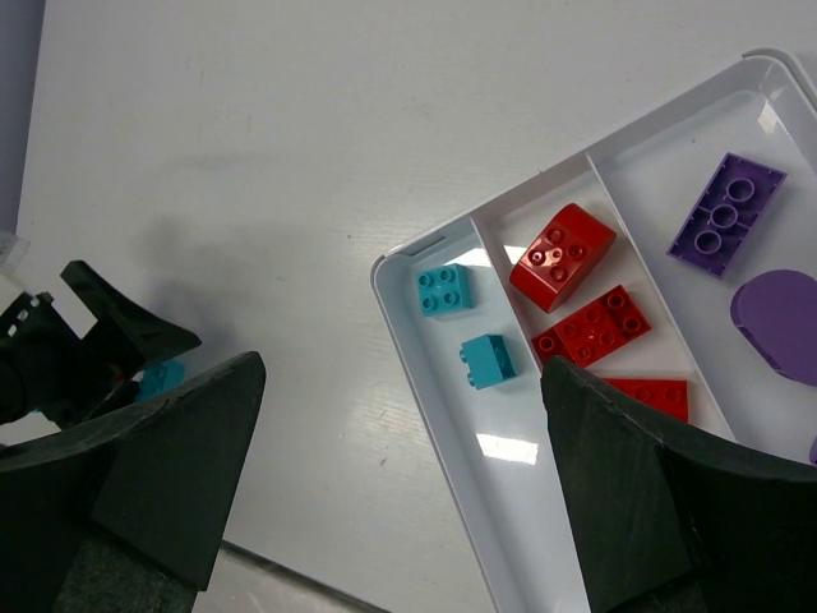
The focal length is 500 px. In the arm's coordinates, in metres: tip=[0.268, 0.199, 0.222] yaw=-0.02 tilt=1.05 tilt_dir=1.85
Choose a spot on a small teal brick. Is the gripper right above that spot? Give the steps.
Small teal brick: pixel (487, 356)
Where the gripper would land: (555, 359)
Error right in the picture ≈ -0.035 m
Error up in the picture ≈ 0.002 m
Picture right, in the arm's axes = (cos(yaw), sin(yaw)) = (cos(-0.02), sin(-0.02)) = (1.000, -0.020)
Picture up, in the arm's axes = (-sin(yaw), cos(yaw)) = (0.020, 1.000)
Move = error right × picture right + error up × picture up = -0.035 × (1.000, -0.020) + 0.002 × (0.020, 1.000) = (-0.035, 0.003) m
Goal = tip + move = (0.268, 0.199) + (-0.035, 0.003) = (0.233, 0.202) m
Distance to move = √((-0.035)² + 0.003²) = 0.035 m
Lined up (within 0.02 m)? 0.035 ≥ 0.02, so no
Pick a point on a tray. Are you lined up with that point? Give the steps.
Tray: pixel (642, 175)
Where the gripper would land: (555, 359)
Error right in the picture ≈ 0.059 m
Error up in the picture ≈ 0.114 m
Picture right, in the arm's axes = (cos(yaw), sin(yaw)) = (cos(-0.02), sin(-0.02)) = (1.000, -0.020)
Picture up, in the arm's axes = (-sin(yaw), cos(yaw)) = (0.020, 1.000)
Move = error right × picture right + error up × picture up = 0.059 × (1.000, -0.020) + 0.114 × (0.020, 1.000) = (0.061, 0.113) m
Goal = tip + move = (0.268, 0.199) + (0.061, 0.113) = (0.329, 0.312) m
Distance to move = √(0.061² + 0.113²) = 0.128 m
Lined up (within 0.02 m)? 0.128 ≥ 0.02, so no
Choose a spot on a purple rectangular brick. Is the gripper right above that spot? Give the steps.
Purple rectangular brick: pixel (742, 188)
Where the gripper would land: (555, 359)
Error right in the picture ≈ 0.109 m
Error up in the picture ≈ 0.094 m
Picture right, in the arm's axes = (cos(yaw), sin(yaw)) = (cos(-0.02), sin(-0.02)) = (1.000, -0.020)
Picture up, in the arm's axes = (-sin(yaw), cos(yaw)) = (0.020, 1.000)
Move = error right × picture right + error up × picture up = 0.109 × (1.000, -0.020) + 0.094 × (0.020, 1.000) = (0.111, 0.092) m
Goal = tip + move = (0.268, 0.199) + (0.111, 0.092) = (0.379, 0.291) m
Distance to move = √(0.111² + 0.092²) = 0.144 m
Lined up (within 0.02 m)? 0.144 ≥ 0.02, so no
